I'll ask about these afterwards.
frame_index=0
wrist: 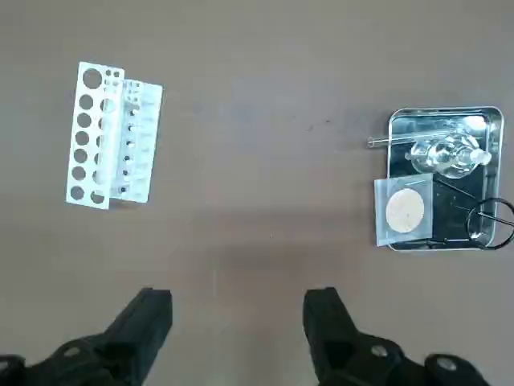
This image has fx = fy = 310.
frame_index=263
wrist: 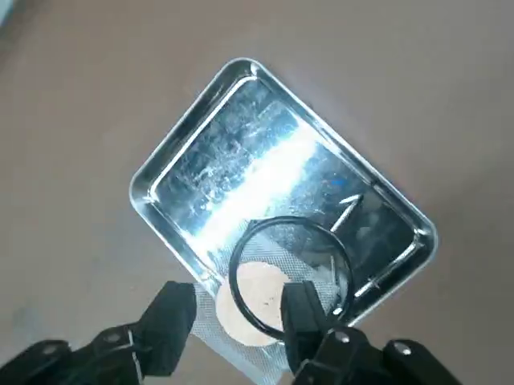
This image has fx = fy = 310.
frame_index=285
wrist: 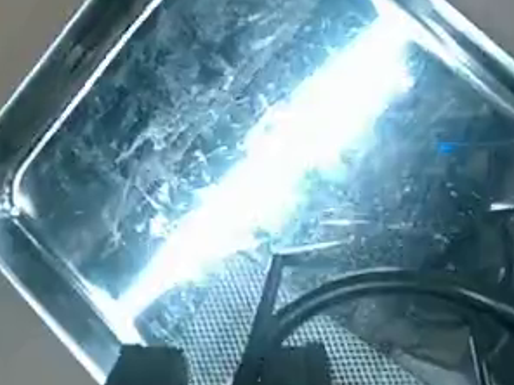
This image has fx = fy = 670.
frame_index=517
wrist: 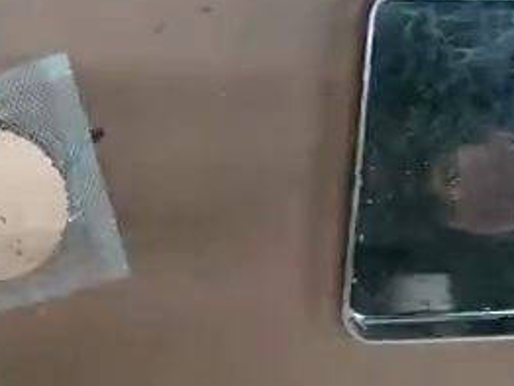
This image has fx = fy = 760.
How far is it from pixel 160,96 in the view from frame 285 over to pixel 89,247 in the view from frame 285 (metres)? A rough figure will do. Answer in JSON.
{"answer_m": 0.08}
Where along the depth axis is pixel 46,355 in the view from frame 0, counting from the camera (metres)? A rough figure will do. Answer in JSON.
{"answer_m": 0.64}
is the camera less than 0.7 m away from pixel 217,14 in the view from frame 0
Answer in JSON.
{"answer": true}
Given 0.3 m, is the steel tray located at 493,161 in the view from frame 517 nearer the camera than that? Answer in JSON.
{"answer": false}
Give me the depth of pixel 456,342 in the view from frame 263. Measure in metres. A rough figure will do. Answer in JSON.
{"answer_m": 0.28}
